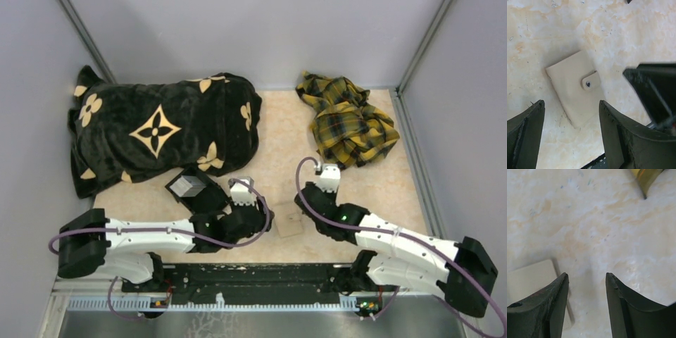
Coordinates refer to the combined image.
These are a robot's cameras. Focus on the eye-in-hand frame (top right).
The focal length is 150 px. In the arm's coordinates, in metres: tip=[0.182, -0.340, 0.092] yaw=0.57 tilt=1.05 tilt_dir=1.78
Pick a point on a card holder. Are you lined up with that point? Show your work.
Card holder: at (575, 88)
Spot straight below the gripper: (541, 101)
Error right in the image ≈ 0.050 m
Error up in the image ≈ 0.020 m
Image right, in the arm's axes = (cos(yaw), sin(yaw)) = (cos(0.57), sin(0.57)) = (0.842, 0.540)
Image up, in the arm's axes = (-sin(yaw), cos(yaw)) = (-0.540, 0.842)
Move = error right × image right + error up × image up = 0.050 × (0.842, 0.540) + 0.020 × (-0.540, 0.842) = (0.031, 0.044) m
New position = tip + move = (0.182, -0.340) + (0.031, 0.044) = (0.213, -0.296) m
Length of the move = √(0.031² + 0.044²) = 0.054 m
Lined up (within 0.02 m)? 0.054 ≥ 0.02, so no
